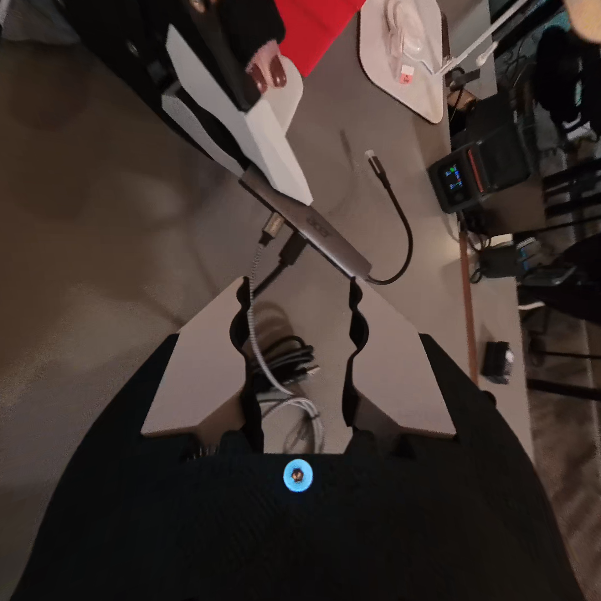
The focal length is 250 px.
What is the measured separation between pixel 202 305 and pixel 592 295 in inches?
74.26

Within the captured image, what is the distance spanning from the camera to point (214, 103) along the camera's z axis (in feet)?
0.41

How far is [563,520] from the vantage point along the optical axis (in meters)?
2.08

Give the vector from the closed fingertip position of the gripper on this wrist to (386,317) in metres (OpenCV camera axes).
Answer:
(0.035, 0.020, -0.052)

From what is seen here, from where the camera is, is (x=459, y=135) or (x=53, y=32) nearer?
(x=53, y=32)

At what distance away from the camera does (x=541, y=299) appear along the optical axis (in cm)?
161.7

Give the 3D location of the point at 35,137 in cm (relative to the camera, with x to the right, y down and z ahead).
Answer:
(-17.0, -10.5, 16.2)

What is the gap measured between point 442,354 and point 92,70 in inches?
11.15

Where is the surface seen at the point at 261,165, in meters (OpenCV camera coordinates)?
(-0.023, -0.078, 0.146)

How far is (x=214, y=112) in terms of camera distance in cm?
13.2

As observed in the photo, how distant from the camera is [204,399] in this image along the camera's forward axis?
0.227 feet

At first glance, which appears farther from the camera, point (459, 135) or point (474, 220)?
point (459, 135)

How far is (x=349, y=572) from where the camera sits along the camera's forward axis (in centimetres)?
3.9

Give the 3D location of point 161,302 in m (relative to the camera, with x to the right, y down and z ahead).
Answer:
(-0.104, 0.002, 0.189)

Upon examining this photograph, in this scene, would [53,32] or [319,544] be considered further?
[53,32]

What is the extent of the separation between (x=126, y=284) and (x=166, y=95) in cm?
12.0

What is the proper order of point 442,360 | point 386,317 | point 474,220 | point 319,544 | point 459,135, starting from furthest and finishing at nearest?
point 459,135, point 474,220, point 386,317, point 442,360, point 319,544

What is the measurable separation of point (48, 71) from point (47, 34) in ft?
0.07

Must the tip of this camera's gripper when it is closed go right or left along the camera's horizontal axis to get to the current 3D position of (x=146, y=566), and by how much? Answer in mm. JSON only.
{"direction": "left", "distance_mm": 24}

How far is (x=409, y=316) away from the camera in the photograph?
1.059 feet

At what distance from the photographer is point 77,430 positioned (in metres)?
0.16

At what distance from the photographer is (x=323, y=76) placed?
285mm

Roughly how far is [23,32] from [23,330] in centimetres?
18.6

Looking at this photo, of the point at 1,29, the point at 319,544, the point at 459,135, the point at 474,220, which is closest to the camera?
the point at 319,544

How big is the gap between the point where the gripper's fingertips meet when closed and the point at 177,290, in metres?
0.10

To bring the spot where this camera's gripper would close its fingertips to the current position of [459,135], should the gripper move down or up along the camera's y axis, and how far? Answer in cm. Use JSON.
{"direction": "up", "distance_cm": 28.0}

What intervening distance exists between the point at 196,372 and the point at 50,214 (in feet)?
0.57
